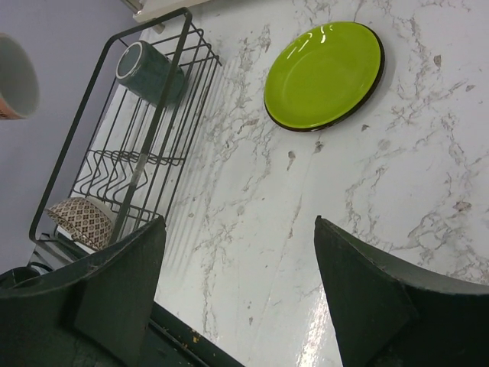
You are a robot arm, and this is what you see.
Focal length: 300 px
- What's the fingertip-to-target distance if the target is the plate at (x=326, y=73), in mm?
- Around 306 mm to the plate at (x=326, y=73).
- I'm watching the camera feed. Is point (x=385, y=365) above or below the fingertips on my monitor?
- In the photo, point (x=385, y=365) is below the fingertips.
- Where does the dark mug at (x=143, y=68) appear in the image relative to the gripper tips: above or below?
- The dark mug at (x=143, y=68) appears above the gripper tips in the image.
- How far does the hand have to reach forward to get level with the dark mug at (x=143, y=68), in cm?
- About 37.8 cm.
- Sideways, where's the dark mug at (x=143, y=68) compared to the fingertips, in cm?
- Probably 15.8 cm left.
